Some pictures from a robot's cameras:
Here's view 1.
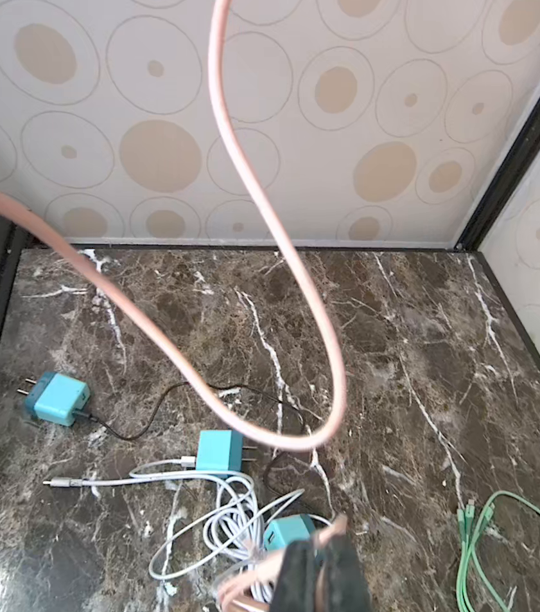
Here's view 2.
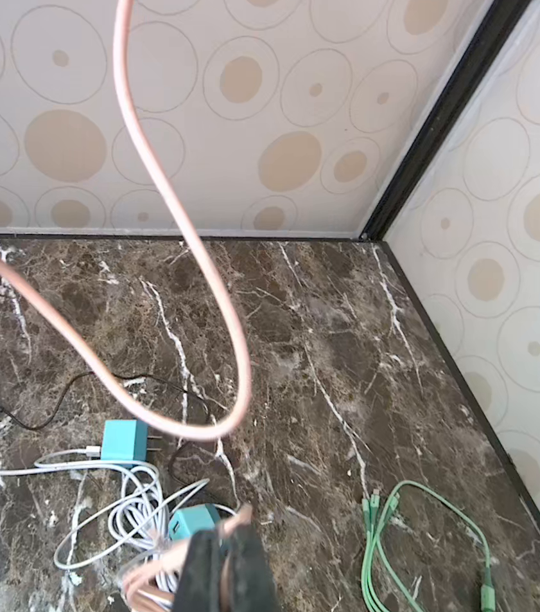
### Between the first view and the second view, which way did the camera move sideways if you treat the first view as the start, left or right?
right

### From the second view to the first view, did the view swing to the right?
no

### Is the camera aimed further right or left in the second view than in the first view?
right

